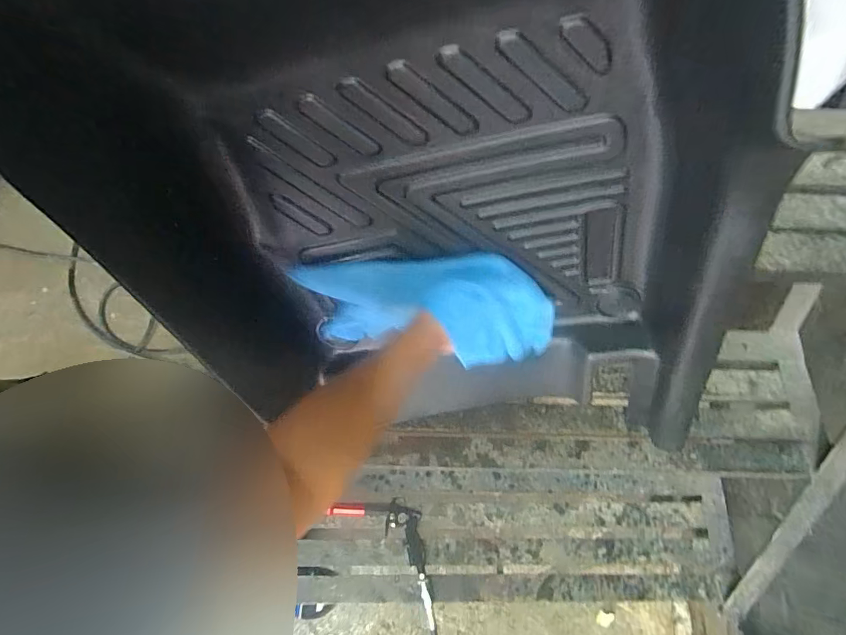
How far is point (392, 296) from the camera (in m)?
0.559
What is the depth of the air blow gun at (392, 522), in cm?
93.8
